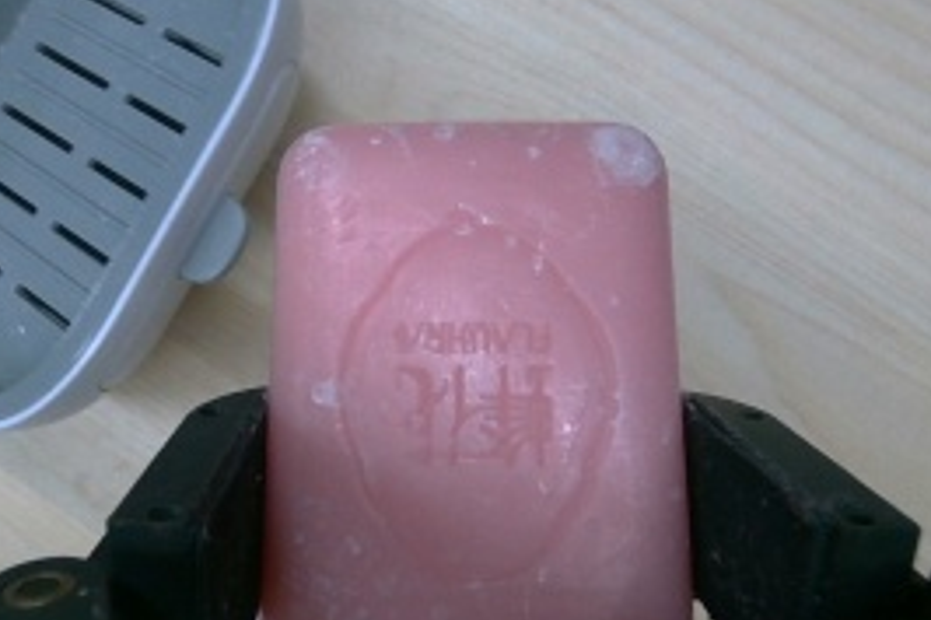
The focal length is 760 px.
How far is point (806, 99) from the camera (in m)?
0.188
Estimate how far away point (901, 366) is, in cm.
18.9
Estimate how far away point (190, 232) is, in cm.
15.2
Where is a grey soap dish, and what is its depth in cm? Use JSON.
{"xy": [12, 131], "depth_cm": 17.3}
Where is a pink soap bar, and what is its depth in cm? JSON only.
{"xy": [474, 583], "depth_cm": 8.5}
